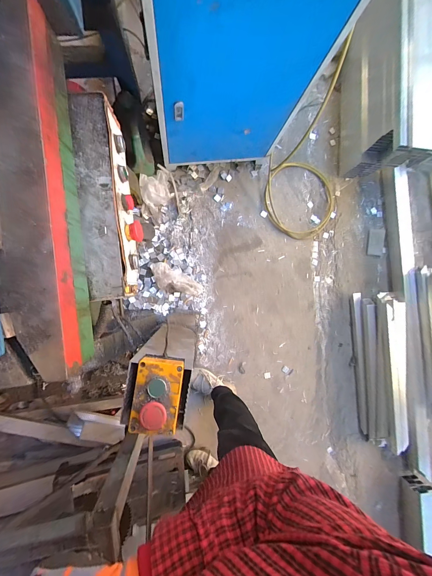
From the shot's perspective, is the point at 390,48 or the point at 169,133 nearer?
the point at 169,133

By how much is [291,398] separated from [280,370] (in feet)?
0.48

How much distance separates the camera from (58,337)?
1.074 ft

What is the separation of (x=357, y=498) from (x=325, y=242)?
1.25 metres

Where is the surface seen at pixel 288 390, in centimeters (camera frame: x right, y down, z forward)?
(34.6, 49.0, 122.2)

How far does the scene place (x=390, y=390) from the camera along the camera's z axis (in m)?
1.22

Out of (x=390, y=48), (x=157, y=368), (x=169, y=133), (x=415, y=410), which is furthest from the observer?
(x=415, y=410)

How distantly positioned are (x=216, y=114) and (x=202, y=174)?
1.113 ft

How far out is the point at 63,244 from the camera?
35.6 cm

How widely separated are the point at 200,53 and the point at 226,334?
3.205 feet

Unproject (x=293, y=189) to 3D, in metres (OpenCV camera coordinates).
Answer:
(0.375, -0.474, 1.233)

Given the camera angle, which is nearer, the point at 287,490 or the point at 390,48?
the point at 287,490

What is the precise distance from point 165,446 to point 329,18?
136.9cm

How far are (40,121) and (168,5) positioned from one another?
41.3 centimetres

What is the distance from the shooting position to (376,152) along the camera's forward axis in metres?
1.07

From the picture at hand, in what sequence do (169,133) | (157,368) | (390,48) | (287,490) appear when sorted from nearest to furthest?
1. (287,490)
2. (157,368)
3. (169,133)
4. (390,48)

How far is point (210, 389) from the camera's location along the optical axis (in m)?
1.11

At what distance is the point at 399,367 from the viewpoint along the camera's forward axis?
1193 mm

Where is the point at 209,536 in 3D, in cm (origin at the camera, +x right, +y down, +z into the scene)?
(-0.8, 30.1, 30.9)

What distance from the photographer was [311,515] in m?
0.28

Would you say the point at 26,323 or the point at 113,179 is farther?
the point at 113,179

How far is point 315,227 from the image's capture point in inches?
49.28

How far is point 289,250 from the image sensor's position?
1.23 meters
